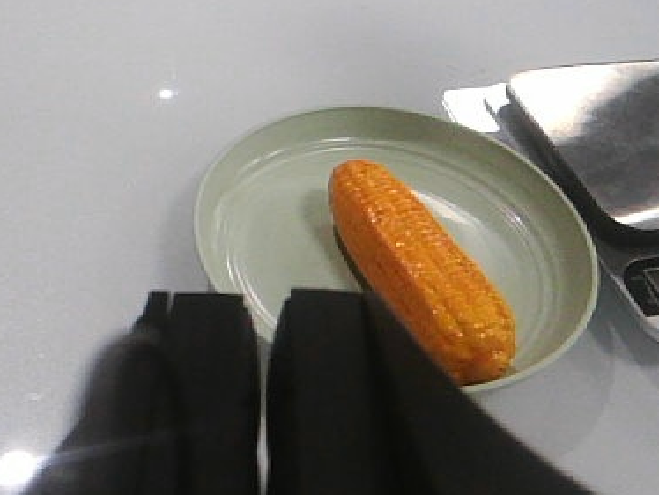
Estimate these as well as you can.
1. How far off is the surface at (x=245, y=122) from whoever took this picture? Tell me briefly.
About 519 mm from the camera.
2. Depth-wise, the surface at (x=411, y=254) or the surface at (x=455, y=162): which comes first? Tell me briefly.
The surface at (x=411, y=254) is closer to the camera.
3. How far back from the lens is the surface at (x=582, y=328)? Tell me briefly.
Maybe 398 mm.
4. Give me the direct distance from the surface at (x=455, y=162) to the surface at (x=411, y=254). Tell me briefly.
About 118 mm, straight-line.
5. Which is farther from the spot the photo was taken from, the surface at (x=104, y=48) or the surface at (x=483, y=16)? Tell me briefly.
The more distant is the surface at (x=483, y=16).
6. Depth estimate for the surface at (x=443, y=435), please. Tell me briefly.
Its depth is about 83 mm.
